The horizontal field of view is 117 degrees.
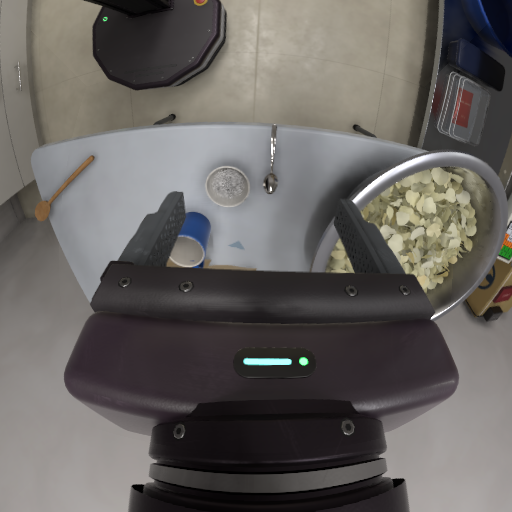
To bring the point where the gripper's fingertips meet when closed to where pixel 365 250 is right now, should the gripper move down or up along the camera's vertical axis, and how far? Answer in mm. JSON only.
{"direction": "down", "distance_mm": 29}

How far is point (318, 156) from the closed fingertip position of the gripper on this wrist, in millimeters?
345

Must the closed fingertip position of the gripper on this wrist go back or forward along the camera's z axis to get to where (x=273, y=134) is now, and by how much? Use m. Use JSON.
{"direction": "forward", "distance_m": 0.257}

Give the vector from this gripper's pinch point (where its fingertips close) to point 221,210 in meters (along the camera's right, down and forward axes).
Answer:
(-0.077, -0.064, 0.362)

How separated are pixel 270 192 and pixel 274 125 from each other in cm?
13.5

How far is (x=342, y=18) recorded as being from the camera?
2.301ft

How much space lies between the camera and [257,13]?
2.339ft

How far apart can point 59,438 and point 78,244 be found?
0.583m

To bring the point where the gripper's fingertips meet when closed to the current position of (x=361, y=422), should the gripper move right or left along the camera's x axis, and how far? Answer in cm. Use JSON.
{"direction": "right", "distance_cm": 1.8}

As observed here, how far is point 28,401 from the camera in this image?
1.554 feet

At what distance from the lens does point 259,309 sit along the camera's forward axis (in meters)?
0.067

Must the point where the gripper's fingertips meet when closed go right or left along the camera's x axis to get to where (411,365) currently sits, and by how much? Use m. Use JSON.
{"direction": "right", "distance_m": 0.037}

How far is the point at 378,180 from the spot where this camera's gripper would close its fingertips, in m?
0.218

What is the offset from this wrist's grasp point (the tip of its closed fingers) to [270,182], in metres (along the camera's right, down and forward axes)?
(0.025, -0.113, 0.319)

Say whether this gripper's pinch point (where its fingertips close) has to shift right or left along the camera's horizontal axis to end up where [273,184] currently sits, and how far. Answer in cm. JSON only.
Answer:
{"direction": "right", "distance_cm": 3.1}

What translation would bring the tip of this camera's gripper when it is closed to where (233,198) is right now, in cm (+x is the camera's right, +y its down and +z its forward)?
(-4.8, -8.3, 33.0)

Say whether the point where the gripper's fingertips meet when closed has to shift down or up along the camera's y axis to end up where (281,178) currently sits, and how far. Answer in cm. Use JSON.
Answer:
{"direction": "up", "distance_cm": 12.0}

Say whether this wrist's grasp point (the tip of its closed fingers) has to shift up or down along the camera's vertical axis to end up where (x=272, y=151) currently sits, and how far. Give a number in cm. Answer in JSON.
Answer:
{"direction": "up", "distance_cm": 16.0}

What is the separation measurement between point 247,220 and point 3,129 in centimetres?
132.7

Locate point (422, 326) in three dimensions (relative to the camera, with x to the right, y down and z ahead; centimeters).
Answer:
(5.0, 2.1, 6.2)
